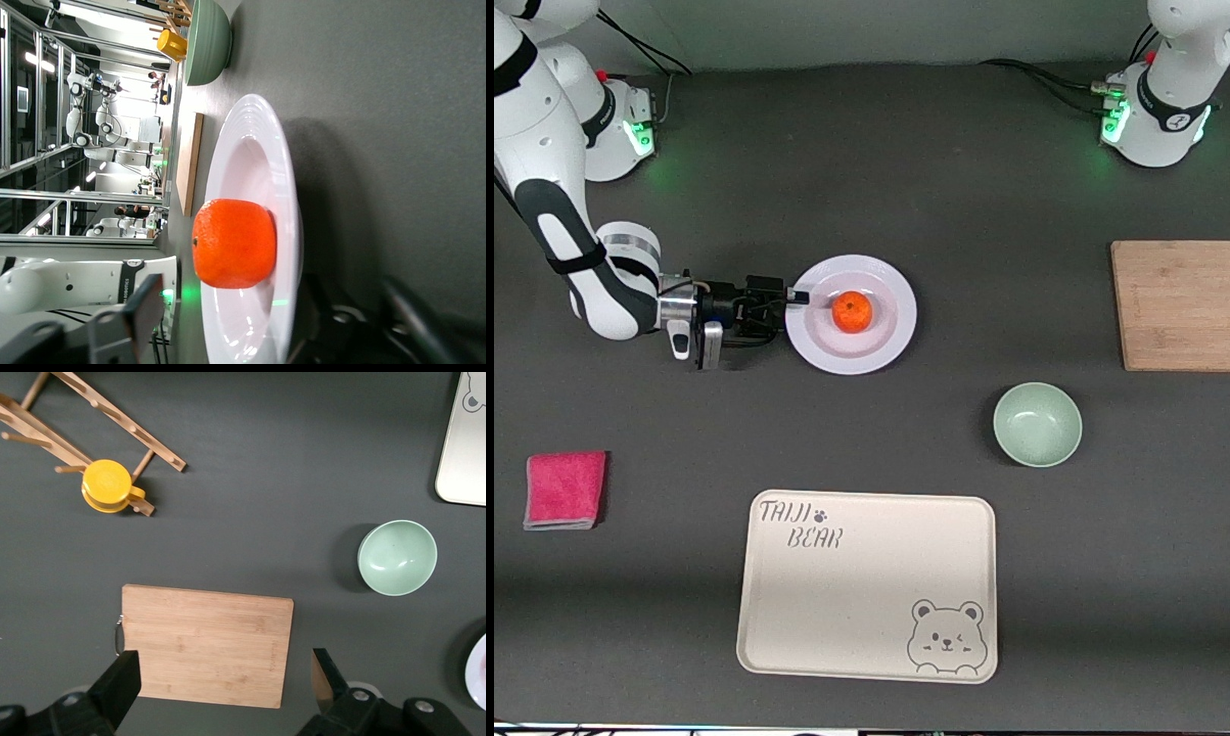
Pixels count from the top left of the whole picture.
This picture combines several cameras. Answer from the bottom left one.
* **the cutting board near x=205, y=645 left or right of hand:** left
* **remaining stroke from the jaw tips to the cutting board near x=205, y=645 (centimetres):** 40.4
